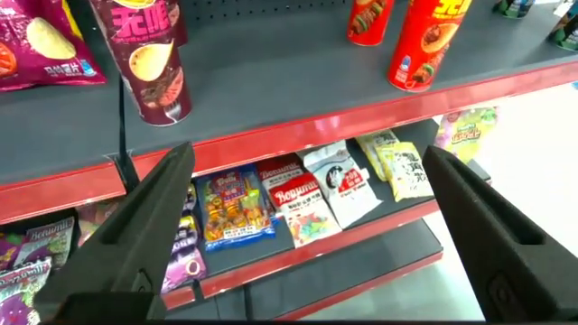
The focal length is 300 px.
which is deeper the maroon can at 148,59 or the red can at 429,45 -> red can
Relative to the spot at pixel 42,223, how far back does the spot at pixel 418,233 sit (millimeters)? -> 524
For this image, determine the depth of the spot at pixel 307,277. (in millimeters) -> 1055
Can you tell how far the spot at pixel 493,116 is from the camera (millimeters)? -> 780
Estimate how far from the lens the spot at pixel 182,241 is. (in millimeters) -> 666
Say how far the red can at 429,45 is from the maroon can at 148,59. (in millimeters) -> 333
What's the camera depth reading for the spot at pixel 503,40 (millimeters)? -> 533
